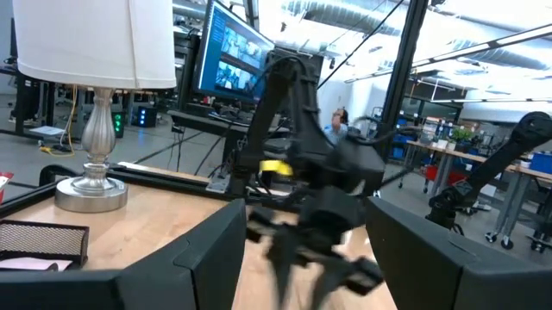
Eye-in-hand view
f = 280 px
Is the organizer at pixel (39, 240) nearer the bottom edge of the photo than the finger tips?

Yes.

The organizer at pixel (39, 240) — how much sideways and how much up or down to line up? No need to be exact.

Move 0.33 metres to the left and 0.17 metres down.

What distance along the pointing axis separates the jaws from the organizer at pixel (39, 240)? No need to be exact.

0.21 metres along the approach axis.

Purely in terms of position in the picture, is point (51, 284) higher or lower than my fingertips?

Point (51, 284) is lower in the picture.

